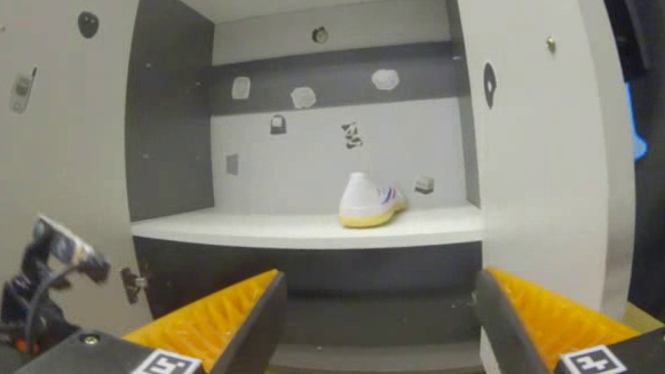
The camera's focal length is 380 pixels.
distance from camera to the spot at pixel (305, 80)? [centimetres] Maybe 69.1 centimetres.
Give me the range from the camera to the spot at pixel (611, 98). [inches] About 4.4 inches from the camera.
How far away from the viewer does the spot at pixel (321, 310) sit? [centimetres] 68.0 centimetres or so.
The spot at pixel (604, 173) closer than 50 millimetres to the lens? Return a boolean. False
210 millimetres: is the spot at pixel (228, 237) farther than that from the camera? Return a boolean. True
